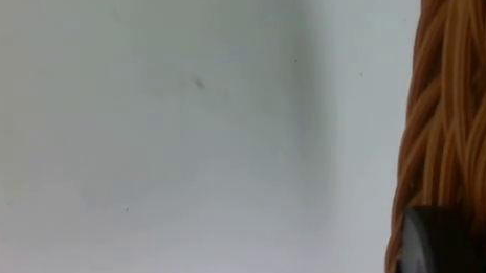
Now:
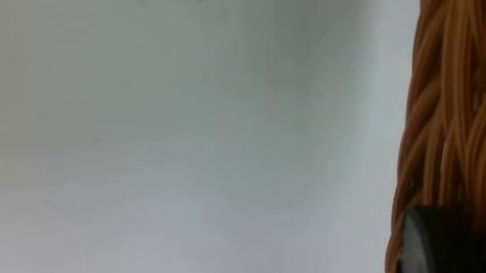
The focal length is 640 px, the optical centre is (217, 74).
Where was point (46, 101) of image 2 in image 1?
[84, 177]
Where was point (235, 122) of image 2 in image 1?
[245, 194]
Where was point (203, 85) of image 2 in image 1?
[215, 160]
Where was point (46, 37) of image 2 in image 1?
[83, 123]
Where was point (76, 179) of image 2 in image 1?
[112, 246]
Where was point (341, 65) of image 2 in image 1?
[335, 140]
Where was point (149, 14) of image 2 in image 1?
[164, 102]
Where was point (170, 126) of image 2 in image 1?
[189, 197]
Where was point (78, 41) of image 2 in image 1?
[108, 126]
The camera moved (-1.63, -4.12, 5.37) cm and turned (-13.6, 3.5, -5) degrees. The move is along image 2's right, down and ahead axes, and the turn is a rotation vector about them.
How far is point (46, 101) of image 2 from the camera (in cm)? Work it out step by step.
Same point in image 1: (84, 177)
Lens distortion: small
With the camera's turn undone = (84, 177) rotated by (13.6, -3.5, 5) degrees = (42, 11)
Shift in y = 11 - 101 = -90 px
Pixels from centre = 11 - 74 = -63 px
Depth = (focal length * move down - pixels from centre * move ahead) / shift = (640 * (-4.12) - (-63) * 5.37) / (-90) = (-2636.8 - (-338.31)) / (-90) = -2298.49 / (-90) = 25.5 cm
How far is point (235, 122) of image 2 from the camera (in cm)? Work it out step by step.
Same point in image 1: (245, 194)
Lens distortion: small
With the camera's turn undone = (245, 194) rotated by (13.6, -3.5, 5) degrees = (202, 41)
Shift in y = 41 - 122 = -81 px
Pixels from centre = 41 - 74 = -33 px
Depth = (focal length * move down - pixels from centre * move ahead) / shift = (640 * (-4.12) - (-33) * 5.37) / (-81) = (-2636.8 - (-177.21)) / (-81) = -2459.59 / (-81) = 30.4 cm
